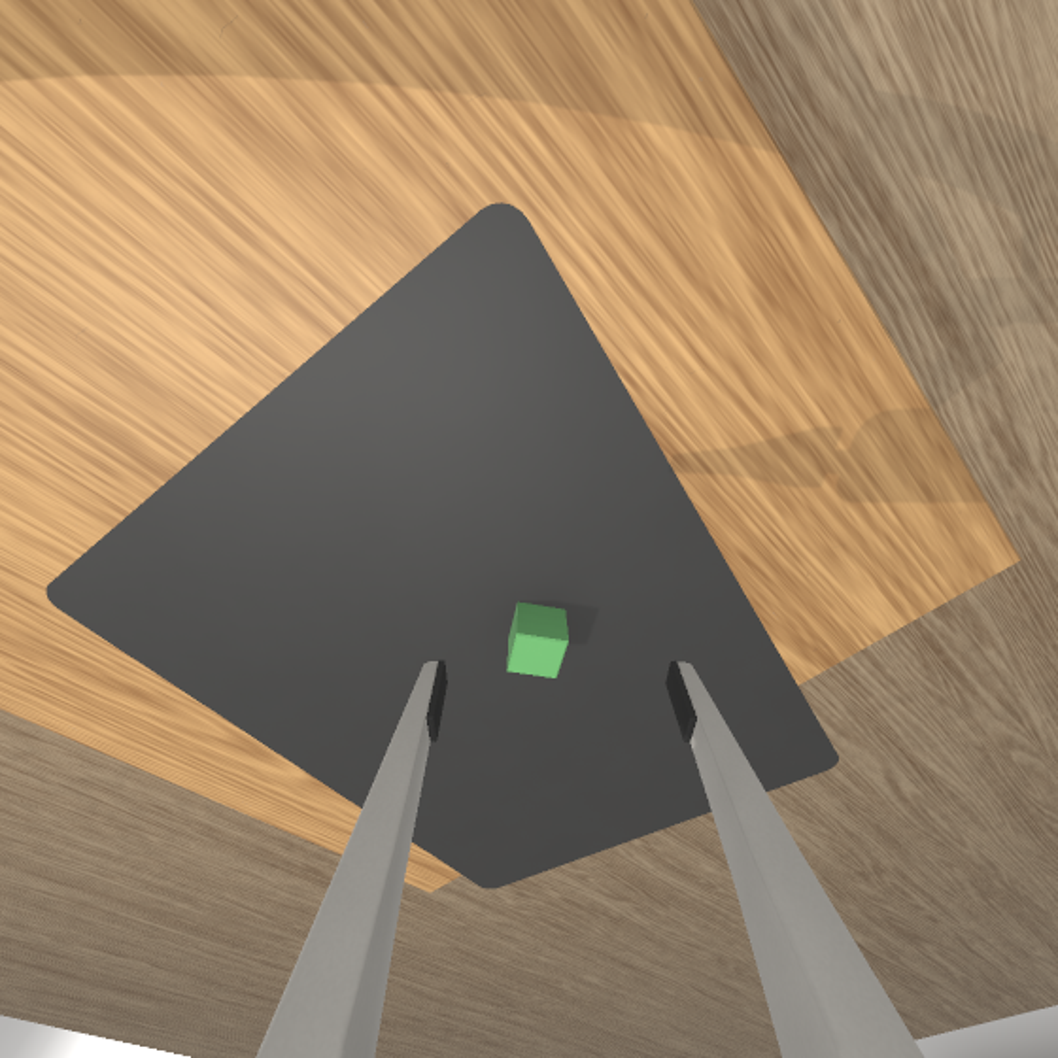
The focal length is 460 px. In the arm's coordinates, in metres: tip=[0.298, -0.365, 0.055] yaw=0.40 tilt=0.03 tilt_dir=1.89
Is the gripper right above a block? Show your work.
Block: pixel (537, 641)
Spot straight below the gripper: (542, 478)
Gap right in the picture ≈ -0.002 m
Gap up in the picture ≈ -0.099 m
Picture right, in the arm's axes = (cos(yaw), sin(yaw)) = (cos(0.40), sin(0.40)) = (0.921, 0.389)
Picture up, in the arm's axes = (-sin(yaw), cos(yaw)) = (-0.389, 0.921)
Move = gap right × picture right + gap up × picture up = -0.002 × (0.921, 0.389) + (-0.099) × (-0.389, 0.921) = (0.037, -0.092) m
New position = tip + move = (0.298, -0.365) + (0.037, -0.092) = (0.335, -0.457) m
Length of the move = √(0.037² + (-0.092)²) = 0.099 m
Lined up (within 0.02 m)? 0.099 ≥ 0.02, so no
